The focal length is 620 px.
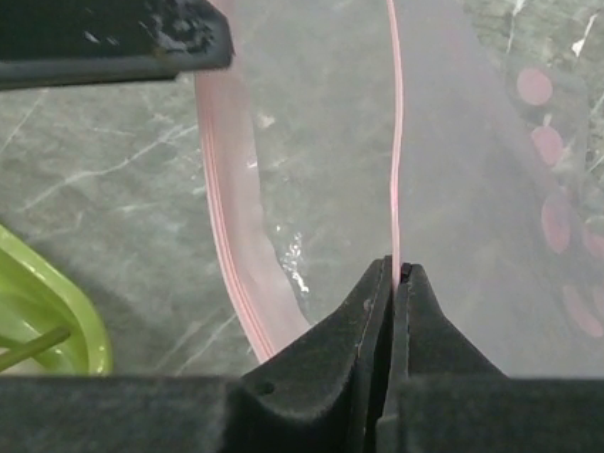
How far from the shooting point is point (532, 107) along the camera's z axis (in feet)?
1.441

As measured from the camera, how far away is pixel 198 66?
0.147 metres

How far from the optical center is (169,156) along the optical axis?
43.0 centimetres

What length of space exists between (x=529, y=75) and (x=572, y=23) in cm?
6.8

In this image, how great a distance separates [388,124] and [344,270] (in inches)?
4.45

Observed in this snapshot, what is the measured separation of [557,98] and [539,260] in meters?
0.132

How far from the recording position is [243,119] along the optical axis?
0.441 m

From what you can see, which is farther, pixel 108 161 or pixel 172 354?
pixel 108 161

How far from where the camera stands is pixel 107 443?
0.034 meters

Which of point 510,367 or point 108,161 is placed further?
point 108,161

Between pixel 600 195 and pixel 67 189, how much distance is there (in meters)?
0.360

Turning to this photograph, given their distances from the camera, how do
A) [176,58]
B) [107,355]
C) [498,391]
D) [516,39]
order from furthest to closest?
[516,39], [107,355], [176,58], [498,391]

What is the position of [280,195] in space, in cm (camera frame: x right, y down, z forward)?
(-1.3, -2.1, 42.3)

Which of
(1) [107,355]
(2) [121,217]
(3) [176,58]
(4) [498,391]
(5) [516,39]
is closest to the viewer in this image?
(4) [498,391]

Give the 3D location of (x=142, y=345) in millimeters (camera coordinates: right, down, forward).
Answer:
(-91, 70, 391)

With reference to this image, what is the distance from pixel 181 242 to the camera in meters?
0.411

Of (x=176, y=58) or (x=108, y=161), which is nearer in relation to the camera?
(x=176, y=58)

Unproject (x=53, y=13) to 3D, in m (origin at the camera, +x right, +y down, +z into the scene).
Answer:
(-0.048, -0.042, 0.130)

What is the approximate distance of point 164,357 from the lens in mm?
388

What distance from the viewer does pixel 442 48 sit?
457 millimetres

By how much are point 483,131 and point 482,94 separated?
0.104ft

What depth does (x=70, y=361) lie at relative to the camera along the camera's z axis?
0.335 m

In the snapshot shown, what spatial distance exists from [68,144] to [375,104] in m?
0.206
